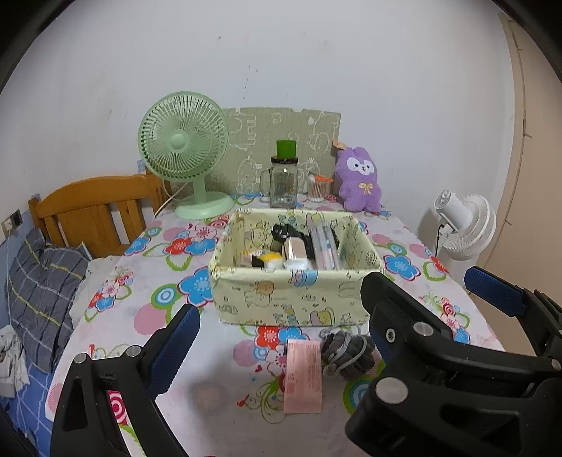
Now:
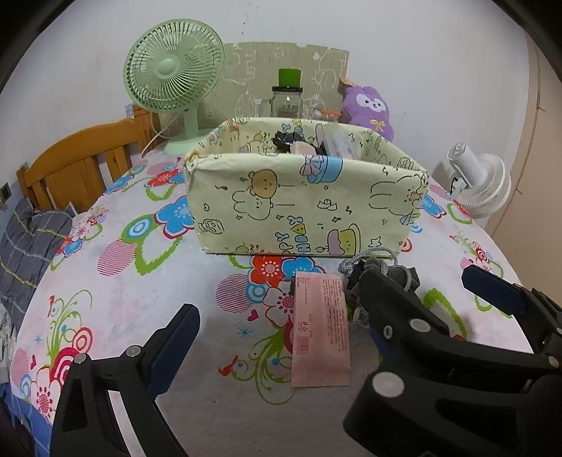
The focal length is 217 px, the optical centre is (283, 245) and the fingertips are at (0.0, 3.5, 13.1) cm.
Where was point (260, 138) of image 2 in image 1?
[261, 226]
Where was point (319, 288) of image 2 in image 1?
[303, 351]
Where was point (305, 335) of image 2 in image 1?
[292, 382]
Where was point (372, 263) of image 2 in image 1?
[339, 335]
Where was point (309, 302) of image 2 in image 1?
[295, 361]
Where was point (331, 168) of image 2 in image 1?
[309, 278]
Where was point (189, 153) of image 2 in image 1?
[213, 263]
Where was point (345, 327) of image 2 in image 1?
[319, 377]
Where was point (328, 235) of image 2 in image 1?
[310, 314]
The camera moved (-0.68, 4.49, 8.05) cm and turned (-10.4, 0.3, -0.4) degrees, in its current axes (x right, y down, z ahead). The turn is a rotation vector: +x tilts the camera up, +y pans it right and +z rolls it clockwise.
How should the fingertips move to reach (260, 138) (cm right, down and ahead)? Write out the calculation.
In image 1: (261, 226)
Lens distortion: too large to triangulate
Depth ≈ 25.2 cm
Right of the camera ≈ -3.0 cm
Down from the camera ≈ -13.7 cm
Offset = (right, down, depth) − fingertips = (-3.0, -13.7, 25.2) − (0.0, 3.5, 13.1) = (-3.0, -17.2, 12.1) cm
Would the fingertips close on that exact spot? no
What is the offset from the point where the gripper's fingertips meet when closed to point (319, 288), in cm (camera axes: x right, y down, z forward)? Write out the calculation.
In image 1: (303, 351)
Lens distortion: too large to triangulate
Depth ≈ 16.6 cm
Right of the camera ≈ 2.9 cm
Down from the camera ≈ 3.4 cm
Offset = (right, down, depth) − fingertips = (2.9, 3.4, 16.6) − (0.0, 3.5, 13.1) = (2.9, -0.1, 3.5) cm
Would the fingertips close on that exact spot? no
